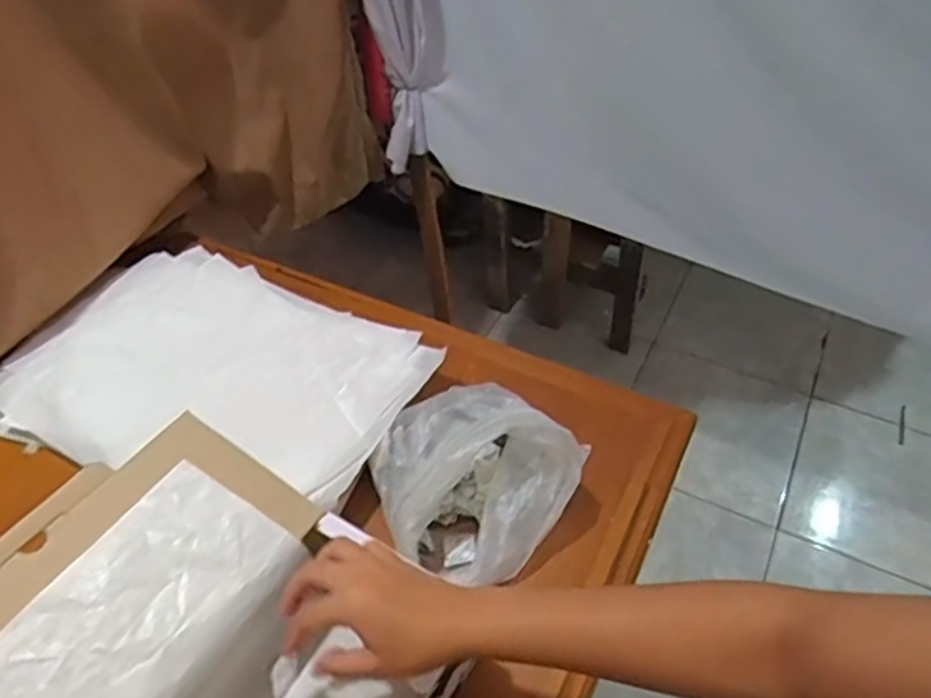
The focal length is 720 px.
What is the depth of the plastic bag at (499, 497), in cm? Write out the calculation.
Edges: (522, 398), (414, 561)
Real size ≈ 17.6 cm
Size in pixels = √((522 - 414)² + (561 - 398)²) = 196 px
Depth = focal length × real size / size in pixels = 720 × 17.6 / 196 = 64.7 cm
